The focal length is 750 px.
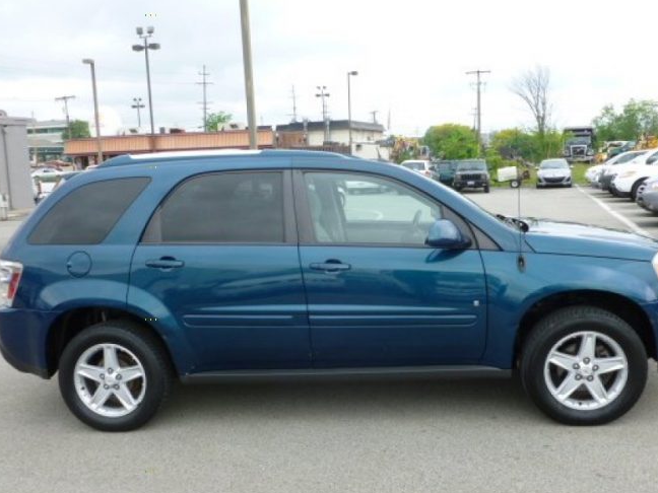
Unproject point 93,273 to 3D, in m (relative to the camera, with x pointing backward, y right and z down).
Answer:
(-4.71, -1.46, 0.17)

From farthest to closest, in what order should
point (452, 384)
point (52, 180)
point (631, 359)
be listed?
point (52, 180) → point (452, 384) → point (631, 359)

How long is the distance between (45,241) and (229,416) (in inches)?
64.9

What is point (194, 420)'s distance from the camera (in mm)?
4966

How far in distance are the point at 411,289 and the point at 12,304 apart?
8.33 ft

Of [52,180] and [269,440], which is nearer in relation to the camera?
[269,440]

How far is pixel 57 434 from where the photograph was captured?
15.8ft

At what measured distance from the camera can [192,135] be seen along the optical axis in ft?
217

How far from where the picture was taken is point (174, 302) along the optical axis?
4.65 metres

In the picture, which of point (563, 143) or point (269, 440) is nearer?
point (269, 440)

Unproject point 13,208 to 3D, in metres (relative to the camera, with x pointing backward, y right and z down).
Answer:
(-31.83, -13.19, -1.59)

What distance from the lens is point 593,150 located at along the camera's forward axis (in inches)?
2613

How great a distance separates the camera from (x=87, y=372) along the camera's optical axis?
4.78 metres

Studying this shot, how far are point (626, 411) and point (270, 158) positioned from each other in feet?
8.97

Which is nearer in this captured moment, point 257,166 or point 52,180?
point 257,166

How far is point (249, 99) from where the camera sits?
18.1 m

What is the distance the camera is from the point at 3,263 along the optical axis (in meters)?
4.89

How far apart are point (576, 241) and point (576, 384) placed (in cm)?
88

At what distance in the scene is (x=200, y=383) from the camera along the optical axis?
15.7 ft

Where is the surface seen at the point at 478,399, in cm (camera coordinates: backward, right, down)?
(-516, 104, 106)

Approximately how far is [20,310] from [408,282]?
246 centimetres

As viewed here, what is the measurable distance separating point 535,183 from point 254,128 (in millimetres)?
22495

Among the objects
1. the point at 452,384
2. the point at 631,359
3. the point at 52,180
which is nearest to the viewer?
the point at 631,359
